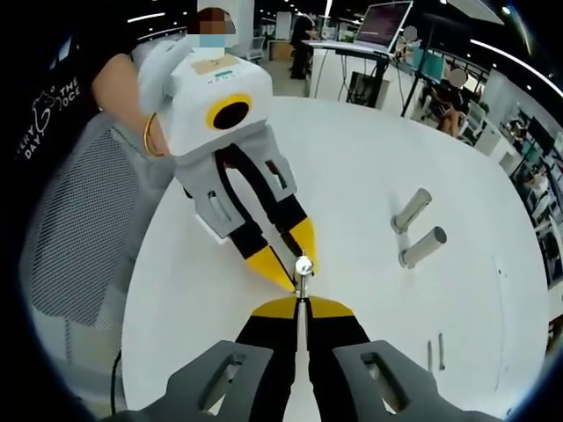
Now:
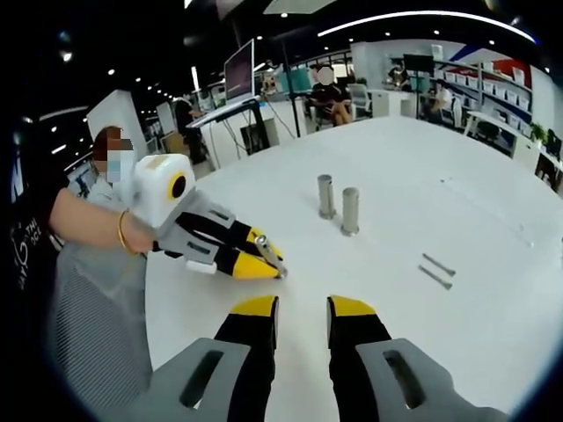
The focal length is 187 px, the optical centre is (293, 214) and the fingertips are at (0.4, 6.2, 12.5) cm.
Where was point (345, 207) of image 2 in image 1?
[423, 240]
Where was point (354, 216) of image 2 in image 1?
[423, 255]
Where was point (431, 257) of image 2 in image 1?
[442, 340]
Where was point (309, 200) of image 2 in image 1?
[391, 198]
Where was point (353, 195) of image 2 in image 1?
[439, 238]
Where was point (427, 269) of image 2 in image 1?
[431, 350]
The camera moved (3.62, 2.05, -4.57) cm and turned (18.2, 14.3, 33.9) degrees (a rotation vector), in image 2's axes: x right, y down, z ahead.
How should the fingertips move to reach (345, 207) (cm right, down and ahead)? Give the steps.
Same point in image 1: (423, 240)
Lens distortion: too large to triangulate
Estimated depth ≈ 22.0 cm
Right of the camera ≈ 6.3 cm
Down from the camera ≈ -0.9 cm
Offset = (right, down, depth) − fingertips = (6.3, -0.9, 22.0) − (0.4, 6.2, 12.5) = (5.9, -7.1, 9.5) cm
Is that point where the fingertips would close? no
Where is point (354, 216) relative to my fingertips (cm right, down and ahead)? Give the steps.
Same point in image 1: (423, 255)
Lens distortion: too large to triangulate
Estimated depth ≈ 22.4 cm
Right of the camera ≈ 7.7 cm
Down from the camera ≈ 0.2 cm
Offset = (right, down, depth) − fingertips = (7.7, 0.2, 22.4) − (0.4, 6.2, 12.5) = (7.3, -6.0, 9.9) cm
Is that point where the fingertips would close? no
